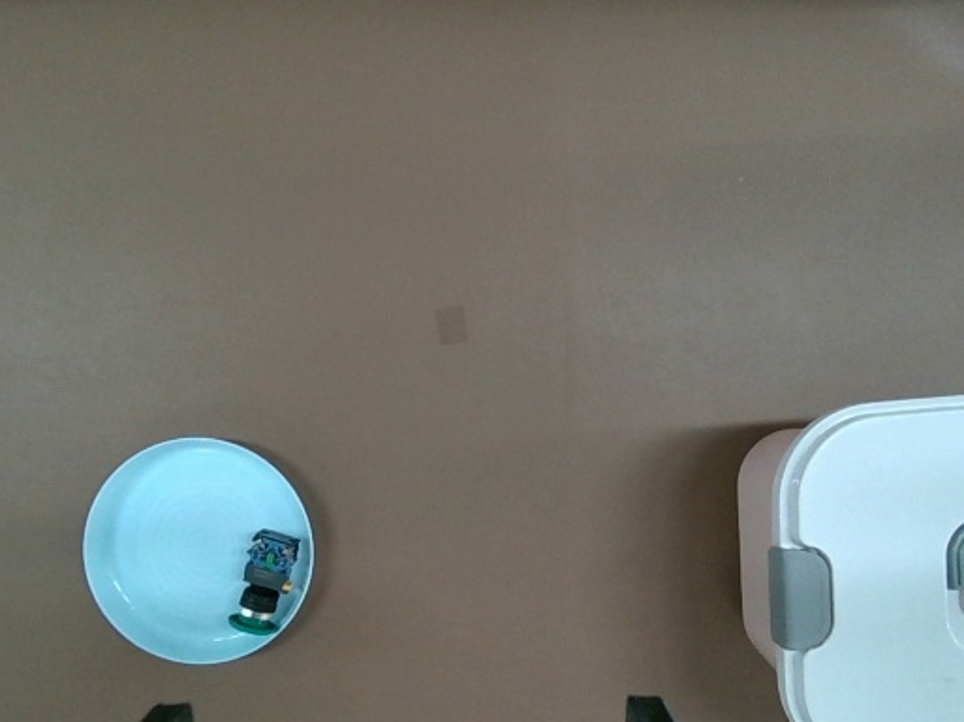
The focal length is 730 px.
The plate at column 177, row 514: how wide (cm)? about 18.6 centimeters
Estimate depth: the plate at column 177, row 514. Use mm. about 598 millimeters
